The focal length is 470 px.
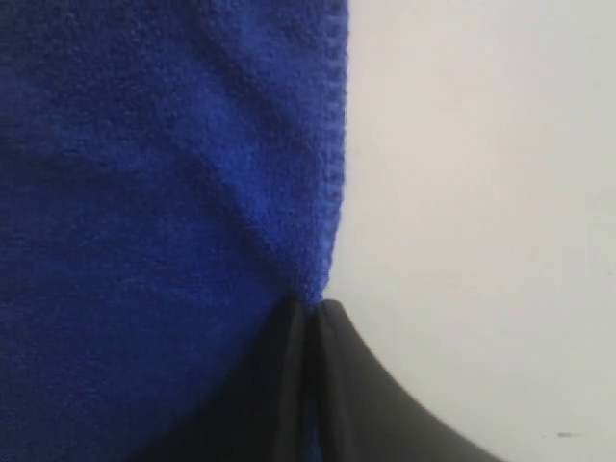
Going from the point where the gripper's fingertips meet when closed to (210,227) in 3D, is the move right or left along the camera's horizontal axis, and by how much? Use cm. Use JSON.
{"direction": "left", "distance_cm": 2.7}

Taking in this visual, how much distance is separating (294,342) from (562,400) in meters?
0.085

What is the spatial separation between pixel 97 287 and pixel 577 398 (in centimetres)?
13.4

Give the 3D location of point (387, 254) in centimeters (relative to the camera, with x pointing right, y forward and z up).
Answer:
(2.1, 12.4, -1.1)

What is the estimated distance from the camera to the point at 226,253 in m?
0.127

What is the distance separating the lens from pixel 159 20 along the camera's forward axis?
0.378 feet

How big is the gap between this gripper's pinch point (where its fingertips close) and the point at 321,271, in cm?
1.8

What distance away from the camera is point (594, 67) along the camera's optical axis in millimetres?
111

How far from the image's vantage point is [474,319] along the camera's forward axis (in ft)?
0.415

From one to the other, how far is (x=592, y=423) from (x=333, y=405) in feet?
0.322

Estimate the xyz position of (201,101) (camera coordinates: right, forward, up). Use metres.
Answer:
(-0.026, 0.119, 0.027)

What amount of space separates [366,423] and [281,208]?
0.209 ft

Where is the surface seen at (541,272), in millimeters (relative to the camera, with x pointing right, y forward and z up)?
(60, 123, -16)

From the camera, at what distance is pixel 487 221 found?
121 mm

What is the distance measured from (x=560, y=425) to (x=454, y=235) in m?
0.063

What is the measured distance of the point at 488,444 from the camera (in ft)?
0.439

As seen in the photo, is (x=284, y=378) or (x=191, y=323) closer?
(x=284, y=378)

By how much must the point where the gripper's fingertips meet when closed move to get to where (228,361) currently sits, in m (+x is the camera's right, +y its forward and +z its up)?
(-0.023, 0.010, -0.007)

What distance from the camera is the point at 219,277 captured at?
0.128 metres

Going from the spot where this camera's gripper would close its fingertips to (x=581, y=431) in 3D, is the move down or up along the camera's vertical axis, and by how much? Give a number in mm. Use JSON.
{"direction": "down", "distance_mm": 27}

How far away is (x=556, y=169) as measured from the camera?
117 millimetres

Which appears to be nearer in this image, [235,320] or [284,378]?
[284,378]

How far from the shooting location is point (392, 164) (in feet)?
0.389

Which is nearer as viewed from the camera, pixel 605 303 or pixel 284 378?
pixel 284 378
